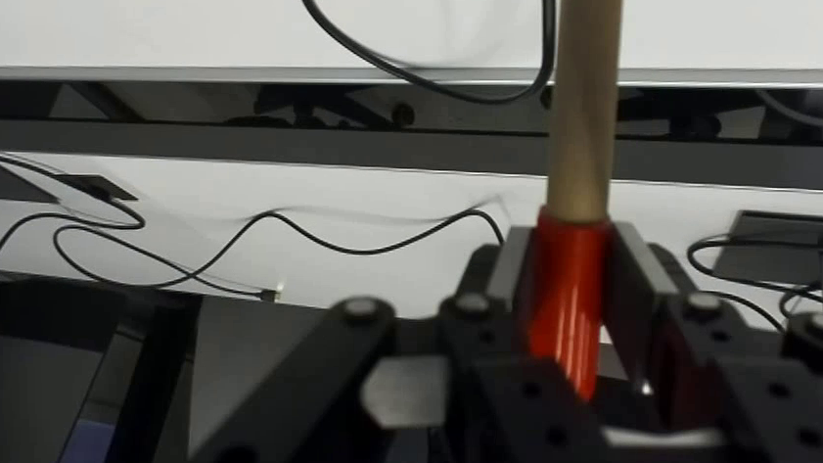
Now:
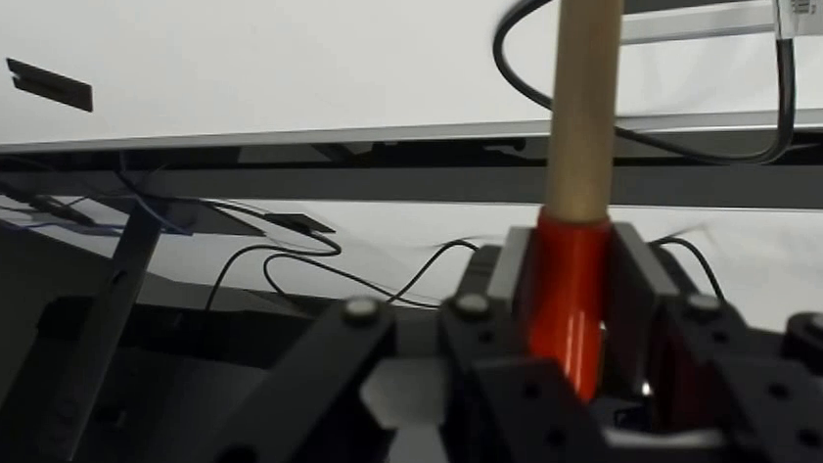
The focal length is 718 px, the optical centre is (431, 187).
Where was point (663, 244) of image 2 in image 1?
[467, 217]
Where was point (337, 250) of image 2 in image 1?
[139, 222]
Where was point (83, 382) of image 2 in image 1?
out of view
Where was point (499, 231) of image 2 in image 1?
[309, 200]
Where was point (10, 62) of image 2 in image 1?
out of view
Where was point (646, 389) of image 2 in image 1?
on the gripper
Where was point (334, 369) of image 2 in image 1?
on the gripper
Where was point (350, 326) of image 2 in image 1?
on the gripper
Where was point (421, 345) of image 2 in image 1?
on the gripper
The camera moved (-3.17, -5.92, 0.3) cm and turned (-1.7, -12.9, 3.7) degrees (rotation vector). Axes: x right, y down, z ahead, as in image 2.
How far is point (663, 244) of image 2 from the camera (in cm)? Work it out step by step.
Match in image 1: (467, 217)
Lens distortion: small
Corrected for the turn = (467, 217) rotated by (1.7, 12.9, -3.7) degrees = (635, 188)
Disparity in y = 188 - 244 = -56 px
Pixels from centre = 188 - 187 = 1 px
Depth = (focal length × move down - pixels from centre × move ahead) / disparity = (718 × (-5.92) - 1 × 0.3) / (-56) = (-4250.56 - 0.3) / (-56) = -4250.86 / (-56) = 75.9 cm
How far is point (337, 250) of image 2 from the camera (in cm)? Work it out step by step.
Match in image 1: (139, 222)
Lens distortion: small
Corrected for the turn = (139, 222) rotated by (1.7, 12.9, -3.7) degrees = (316, 212)
Disparity in y = 212 - 250 = -38 px
Pixels from centre = 212 - 187 = 25 px
Depth = (focal length × move down - pixels from centre × move ahead) / disparity = (718 × (-5.92) - 25 × 0.3) / (-38) = (-4250.56 - 7.5) / (-38) = -4258.06 / (-38) = 112.1 cm
